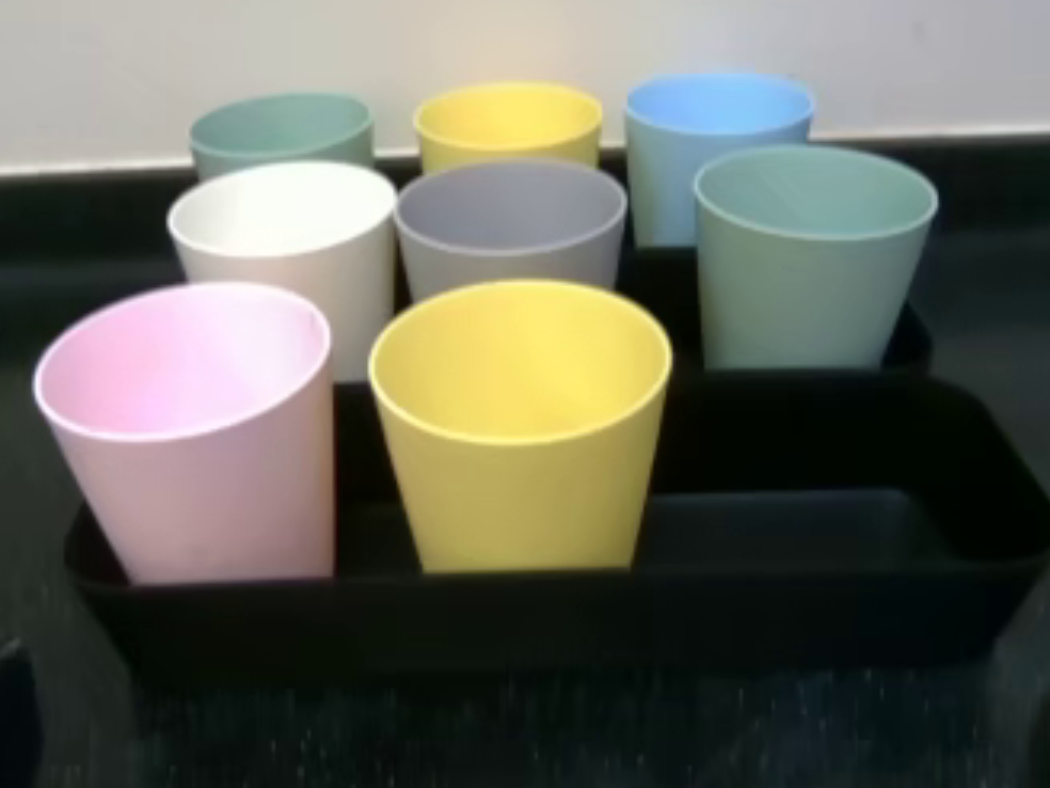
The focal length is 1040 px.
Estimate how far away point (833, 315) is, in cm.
31.8
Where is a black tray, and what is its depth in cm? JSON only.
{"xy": [853, 526], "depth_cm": 32.8}
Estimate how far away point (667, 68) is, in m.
0.46
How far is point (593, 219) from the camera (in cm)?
35.7
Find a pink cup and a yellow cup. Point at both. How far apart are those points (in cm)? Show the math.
Pink cup: pixel (184, 376), depth ~ 29.0 cm
Yellow cup: pixel (516, 363), depth ~ 29.1 cm
Gap across the image ~ 9.3 cm
Depth gap = 29.1 - 29.0 = 0.1 cm
Total distance = sqrt(gap across the image**2 + depth gap**2) = sqrt(9.3**2 + 0.1**2) = 9.3 cm
